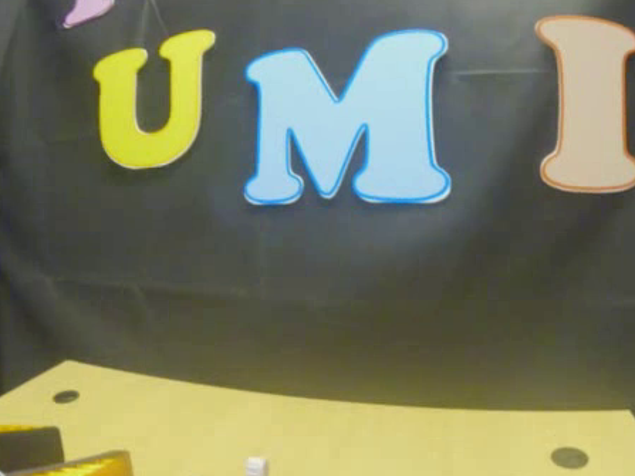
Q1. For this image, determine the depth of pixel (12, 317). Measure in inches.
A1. ~40.5 in

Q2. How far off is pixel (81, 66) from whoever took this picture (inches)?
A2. ~36.0 in

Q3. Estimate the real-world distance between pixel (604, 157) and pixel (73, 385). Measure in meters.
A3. ~1.007 m

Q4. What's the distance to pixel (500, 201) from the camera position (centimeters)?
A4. ~60.3 cm

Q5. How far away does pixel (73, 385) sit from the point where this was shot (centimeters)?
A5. ~75.9 cm

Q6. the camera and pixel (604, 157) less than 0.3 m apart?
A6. no

